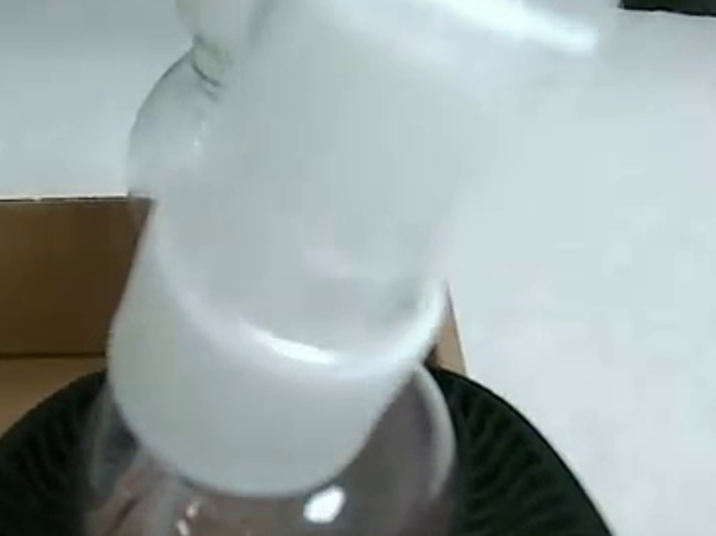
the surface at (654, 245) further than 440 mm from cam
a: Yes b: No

b

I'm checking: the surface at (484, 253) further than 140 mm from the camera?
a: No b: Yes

b

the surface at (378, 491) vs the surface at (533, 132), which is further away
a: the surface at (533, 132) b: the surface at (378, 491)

a

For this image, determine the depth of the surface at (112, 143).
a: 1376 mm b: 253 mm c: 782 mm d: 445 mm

b

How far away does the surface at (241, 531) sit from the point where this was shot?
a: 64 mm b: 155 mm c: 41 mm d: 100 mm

d

